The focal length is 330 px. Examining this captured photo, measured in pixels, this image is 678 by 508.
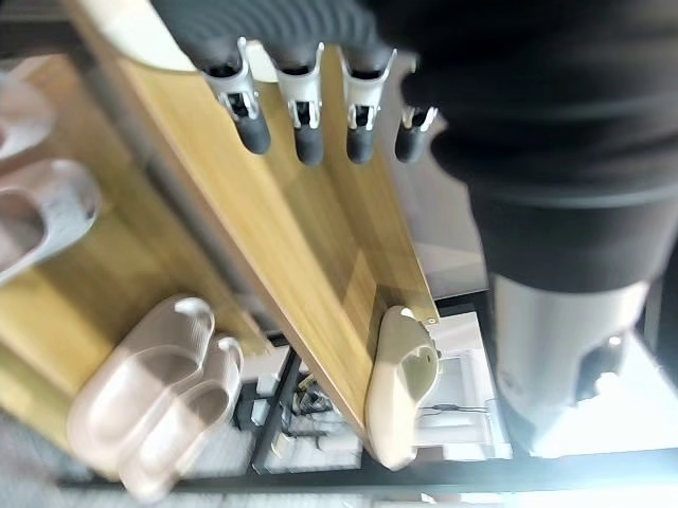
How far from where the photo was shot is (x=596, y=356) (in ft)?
0.324

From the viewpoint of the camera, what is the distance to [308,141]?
159mm

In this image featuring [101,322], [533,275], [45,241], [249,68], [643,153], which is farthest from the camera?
[101,322]

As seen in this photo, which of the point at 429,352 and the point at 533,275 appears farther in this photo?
the point at 429,352

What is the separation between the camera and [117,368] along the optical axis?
46.8 centimetres

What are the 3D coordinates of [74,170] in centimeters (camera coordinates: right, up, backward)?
(-37.8, 14.3, -46.0)

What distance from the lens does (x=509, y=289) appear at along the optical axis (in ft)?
0.307

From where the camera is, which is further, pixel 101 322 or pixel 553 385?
pixel 101 322

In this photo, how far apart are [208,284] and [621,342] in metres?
0.627

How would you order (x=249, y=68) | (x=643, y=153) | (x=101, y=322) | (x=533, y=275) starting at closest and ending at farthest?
(x=643, y=153), (x=533, y=275), (x=249, y=68), (x=101, y=322)

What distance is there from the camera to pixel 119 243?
530 mm

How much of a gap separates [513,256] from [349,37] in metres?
0.062

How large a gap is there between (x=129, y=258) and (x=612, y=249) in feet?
2.057

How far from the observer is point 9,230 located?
40.1 centimetres

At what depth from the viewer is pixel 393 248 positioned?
551 millimetres

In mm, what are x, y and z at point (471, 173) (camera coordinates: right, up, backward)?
(27, 22, -71)

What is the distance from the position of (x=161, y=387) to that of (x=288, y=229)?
35.5cm

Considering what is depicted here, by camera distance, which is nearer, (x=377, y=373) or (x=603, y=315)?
(x=603, y=315)

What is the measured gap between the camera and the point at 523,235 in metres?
0.077

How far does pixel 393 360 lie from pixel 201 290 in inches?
14.91

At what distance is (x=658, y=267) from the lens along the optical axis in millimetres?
77

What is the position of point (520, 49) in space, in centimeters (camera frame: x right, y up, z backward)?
(2.6, 3.4, -5.0)

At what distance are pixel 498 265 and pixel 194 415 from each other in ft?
2.017
